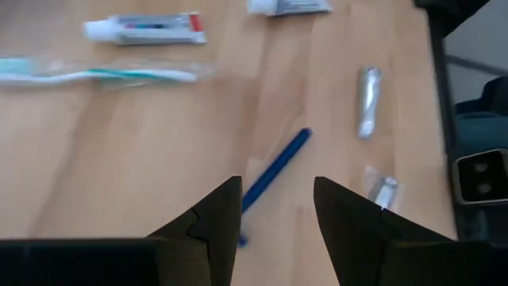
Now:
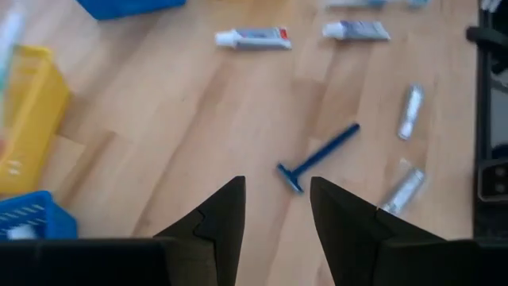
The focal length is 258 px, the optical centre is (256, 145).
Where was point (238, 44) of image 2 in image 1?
[123, 38]
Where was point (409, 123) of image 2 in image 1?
[369, 118]
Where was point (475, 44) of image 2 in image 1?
[423, 10]
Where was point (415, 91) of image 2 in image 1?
[371, 76]
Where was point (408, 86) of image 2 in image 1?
[361, 69]
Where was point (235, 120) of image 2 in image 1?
[136, 153]
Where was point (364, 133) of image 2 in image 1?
[317, 139]
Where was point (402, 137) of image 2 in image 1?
[364, 137]
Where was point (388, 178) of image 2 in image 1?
hidden
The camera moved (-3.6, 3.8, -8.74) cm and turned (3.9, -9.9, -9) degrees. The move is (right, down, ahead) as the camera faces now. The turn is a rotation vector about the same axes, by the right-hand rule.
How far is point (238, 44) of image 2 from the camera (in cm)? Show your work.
In image 1: (123, 38)
Lens distortion: small
Corrected for the turn = (123, 38) rotated by (-3.9, 9.9, 9) degrees = (193, 50)
Shift in x = 193 - 238 = -45 px
Pixels from centre = 193 - 256 = -63 px
Depth = (focal length * move right - pixels from centre * move ahead) / shift = (258 * (-3.6) - (-63) * (-8.74)) / (-45) = (-928.8 - 550.62) / (-45) = -1479.42 / (-45) = 32.9 cm
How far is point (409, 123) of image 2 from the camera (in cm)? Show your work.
In image 1: (369, 118)
Lens distortion: small
Corrected for the turn = (369, 118) rotated by (-3.9, 9.9, 9) degrees = (428, 157)
Shift in y = 157 - 123 = 34 px
Pixels from centre = 157 - 145 = 12 px
Depth = (focal length * move down - pixels from centre * move ahead) / shift = (258 * 3.8 - 12 * (-8.74)) / 34 = (980.4 - (-104.88)) / 34 = 1085.28 / 34 = 31.9 cm
